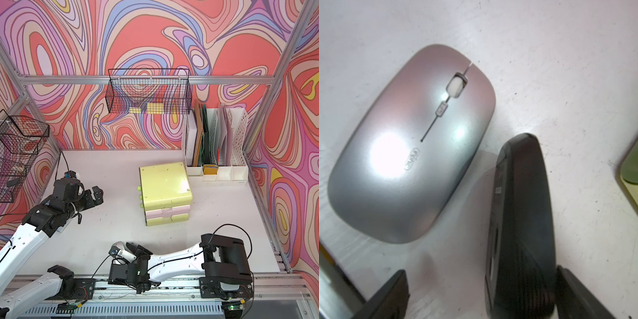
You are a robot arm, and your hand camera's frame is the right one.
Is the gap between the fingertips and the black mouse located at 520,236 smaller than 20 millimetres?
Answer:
no
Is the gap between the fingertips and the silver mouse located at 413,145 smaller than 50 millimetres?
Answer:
no
